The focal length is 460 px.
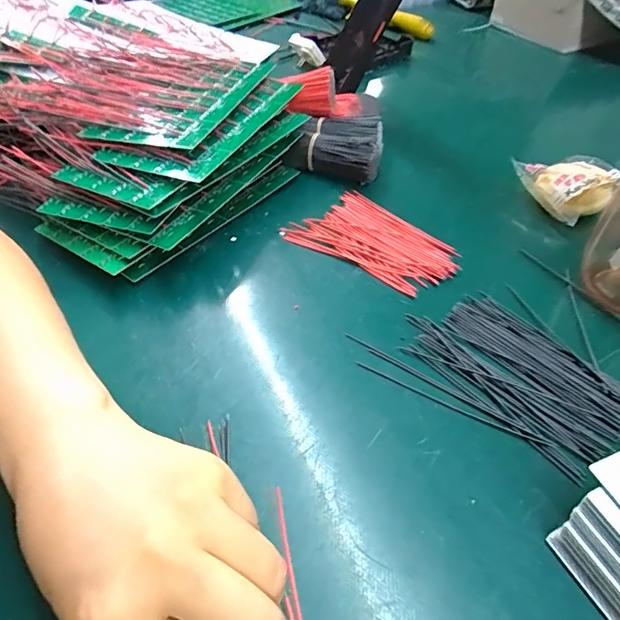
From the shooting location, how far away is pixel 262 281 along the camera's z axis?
0.349 m

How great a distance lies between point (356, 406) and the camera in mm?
271

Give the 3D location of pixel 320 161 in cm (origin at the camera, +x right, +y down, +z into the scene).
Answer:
(1.0, -14.1, 43.1)

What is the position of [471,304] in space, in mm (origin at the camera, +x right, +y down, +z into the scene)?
(113, -4, 319)

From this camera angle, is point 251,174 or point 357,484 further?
point 251,174

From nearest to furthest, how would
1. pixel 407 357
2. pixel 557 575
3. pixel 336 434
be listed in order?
pixel 557 575, pixel 336 434, pixel 407 357

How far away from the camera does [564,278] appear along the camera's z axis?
335 millimetres

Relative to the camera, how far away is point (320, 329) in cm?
31.1

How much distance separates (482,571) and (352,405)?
104mm

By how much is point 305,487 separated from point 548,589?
12.0 centimetres

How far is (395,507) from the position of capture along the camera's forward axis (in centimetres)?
23.2

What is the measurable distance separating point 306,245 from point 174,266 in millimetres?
107

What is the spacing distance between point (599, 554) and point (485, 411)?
86 millimetres

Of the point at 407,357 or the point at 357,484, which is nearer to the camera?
the point at 357,484

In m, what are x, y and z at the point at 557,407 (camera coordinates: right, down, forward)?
(0.142, 0.056, 0.262)

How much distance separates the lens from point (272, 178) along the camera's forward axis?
0.435 m

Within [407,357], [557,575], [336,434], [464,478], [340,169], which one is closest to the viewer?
[557,575]

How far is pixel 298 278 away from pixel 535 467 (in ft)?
0.650

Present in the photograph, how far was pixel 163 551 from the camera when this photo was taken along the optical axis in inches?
5.42

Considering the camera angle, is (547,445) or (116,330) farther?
(116,330)

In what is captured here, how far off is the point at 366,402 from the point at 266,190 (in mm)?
239

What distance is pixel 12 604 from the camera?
0.204 metres

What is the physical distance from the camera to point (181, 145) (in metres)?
0.348
